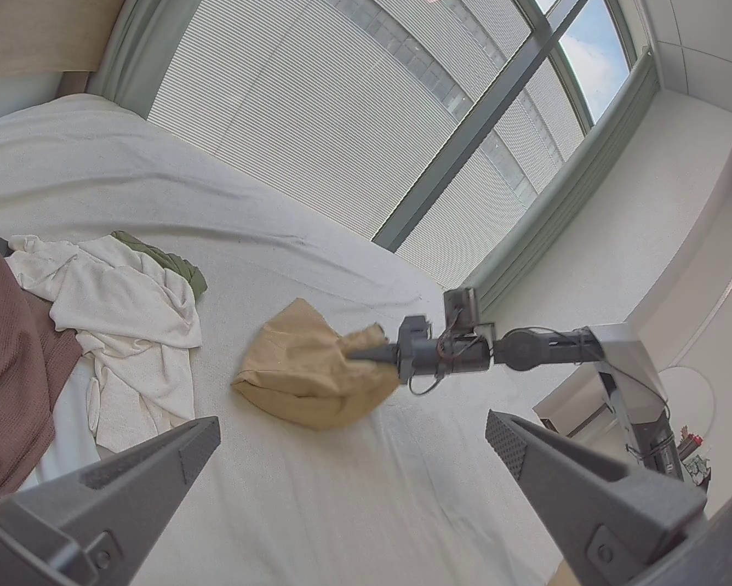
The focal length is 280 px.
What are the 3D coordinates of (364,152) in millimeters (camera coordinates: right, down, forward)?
(-4, -688, 1290)

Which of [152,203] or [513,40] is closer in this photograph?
[152,203]

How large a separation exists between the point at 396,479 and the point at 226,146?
50.25 inches

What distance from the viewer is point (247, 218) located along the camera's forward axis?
2.344 ft

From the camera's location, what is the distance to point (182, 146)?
0.804 meters

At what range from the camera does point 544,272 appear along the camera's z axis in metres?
1.875

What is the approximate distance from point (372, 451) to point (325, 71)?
1331 mm

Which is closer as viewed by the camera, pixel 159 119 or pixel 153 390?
pixel 153 390

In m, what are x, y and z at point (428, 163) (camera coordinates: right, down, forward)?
(0.349, -0.705, 1.451)

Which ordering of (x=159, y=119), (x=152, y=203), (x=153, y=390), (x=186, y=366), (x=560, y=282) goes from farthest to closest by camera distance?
(x=560, y=282) → (x=159, y=119) → (x=152, y=203) → (x=186, y=366) → (x=153, y=390)

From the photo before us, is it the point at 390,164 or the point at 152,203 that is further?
the point at 390,164

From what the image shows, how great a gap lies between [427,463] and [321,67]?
138.2 cm

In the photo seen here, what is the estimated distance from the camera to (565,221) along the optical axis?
175.9 centimetres

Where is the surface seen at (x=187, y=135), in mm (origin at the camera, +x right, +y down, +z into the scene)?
(-732, -646, 928)

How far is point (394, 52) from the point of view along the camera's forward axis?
3.366ft

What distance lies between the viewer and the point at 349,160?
128.8 cm

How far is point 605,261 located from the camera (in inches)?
62.63

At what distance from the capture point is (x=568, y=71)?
125.2 centimetres

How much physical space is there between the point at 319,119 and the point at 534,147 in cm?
131.5

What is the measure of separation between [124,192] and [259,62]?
0.848 m

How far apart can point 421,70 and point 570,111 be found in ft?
3.717

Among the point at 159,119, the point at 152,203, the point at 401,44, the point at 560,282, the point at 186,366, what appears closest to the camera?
the point at 186,366

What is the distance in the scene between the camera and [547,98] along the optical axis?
1.314 metres
